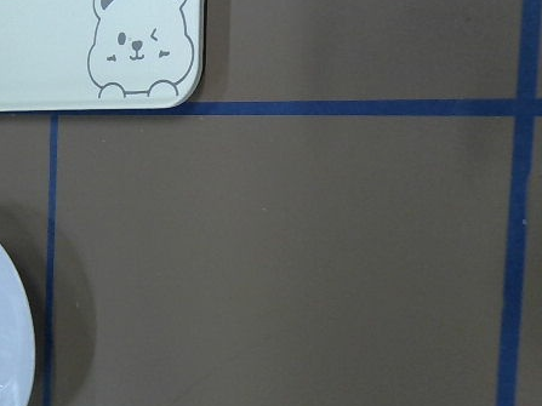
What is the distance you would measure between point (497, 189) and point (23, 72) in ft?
1.41

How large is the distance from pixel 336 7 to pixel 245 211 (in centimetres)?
15.4

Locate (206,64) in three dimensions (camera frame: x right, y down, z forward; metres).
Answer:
(-0.049, -0.105, 0.422)

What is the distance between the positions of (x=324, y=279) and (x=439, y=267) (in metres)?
0.08

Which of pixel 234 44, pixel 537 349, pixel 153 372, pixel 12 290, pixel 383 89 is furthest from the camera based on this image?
pixel 12 290

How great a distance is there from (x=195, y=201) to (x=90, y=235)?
121 mm

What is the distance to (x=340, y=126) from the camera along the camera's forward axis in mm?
373

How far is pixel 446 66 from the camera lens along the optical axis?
339 millimetres

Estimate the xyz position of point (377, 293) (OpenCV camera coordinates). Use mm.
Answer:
(68, 58, 366)

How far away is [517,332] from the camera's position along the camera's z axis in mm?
328

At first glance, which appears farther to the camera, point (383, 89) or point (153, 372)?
point (153, 372)

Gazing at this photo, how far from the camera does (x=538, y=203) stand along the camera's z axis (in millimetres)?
319

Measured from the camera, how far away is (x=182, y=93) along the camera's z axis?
16.62 inches

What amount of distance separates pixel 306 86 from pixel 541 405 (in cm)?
23.7

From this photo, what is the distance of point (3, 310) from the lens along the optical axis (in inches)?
21.42

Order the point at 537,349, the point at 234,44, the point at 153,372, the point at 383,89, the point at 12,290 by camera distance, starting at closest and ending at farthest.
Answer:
the point at 537,349, the point at 383,89, the point at 234,44, the point at 153,372, the point at 12,290

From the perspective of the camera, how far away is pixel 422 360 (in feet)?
1.16

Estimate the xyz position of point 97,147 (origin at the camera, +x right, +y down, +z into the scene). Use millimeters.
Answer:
(-152, -49, 480)

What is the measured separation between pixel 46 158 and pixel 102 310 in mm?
154

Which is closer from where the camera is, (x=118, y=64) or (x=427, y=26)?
(x=427, y=26)

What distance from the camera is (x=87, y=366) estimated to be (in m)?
0.50

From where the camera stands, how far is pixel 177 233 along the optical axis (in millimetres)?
442

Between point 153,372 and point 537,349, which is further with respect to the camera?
point 153,372
